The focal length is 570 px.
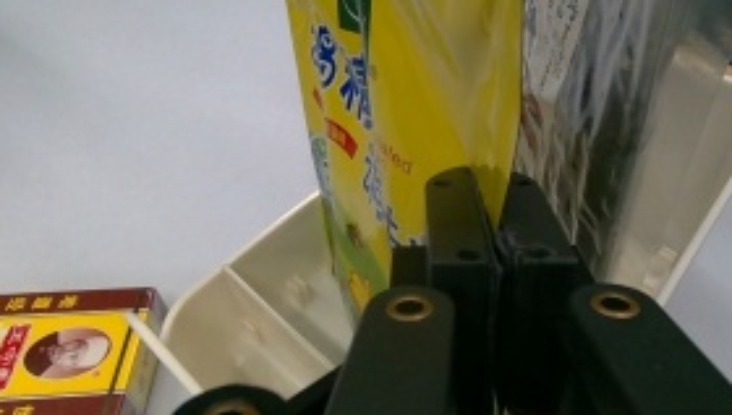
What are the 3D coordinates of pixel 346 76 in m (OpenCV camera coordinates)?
(-0.005, -0.037, 0.161)

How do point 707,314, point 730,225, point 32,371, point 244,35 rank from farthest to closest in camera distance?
1. point 244,35
2. point 730,225
3. point 707,314
4. point 32,371

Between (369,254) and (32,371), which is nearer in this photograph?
(369,254)

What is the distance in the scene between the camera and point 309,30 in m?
0.17

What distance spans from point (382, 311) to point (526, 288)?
0.83 inches

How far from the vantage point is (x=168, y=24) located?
443 millimetres

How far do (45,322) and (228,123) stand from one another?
0.516 ft

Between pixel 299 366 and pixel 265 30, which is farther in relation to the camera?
pixel 265 30

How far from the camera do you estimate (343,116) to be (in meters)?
0.17

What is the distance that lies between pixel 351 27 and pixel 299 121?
23.0 cm

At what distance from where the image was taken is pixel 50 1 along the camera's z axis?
18.54 inches

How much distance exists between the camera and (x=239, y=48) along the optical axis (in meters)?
0.42

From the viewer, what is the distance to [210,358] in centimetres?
23.3

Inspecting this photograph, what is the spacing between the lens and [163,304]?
0.898 ft

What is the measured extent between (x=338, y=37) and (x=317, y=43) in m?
0.02

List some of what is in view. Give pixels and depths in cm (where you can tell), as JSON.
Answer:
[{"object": "clear bag", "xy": [631, 30]}, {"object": "yellow pouch", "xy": [398, 58]}, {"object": "box", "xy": [6, 364], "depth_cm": 24.4}]

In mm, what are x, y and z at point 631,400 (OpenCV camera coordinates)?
(26, 19, 53)

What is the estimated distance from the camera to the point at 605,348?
0.06 meters
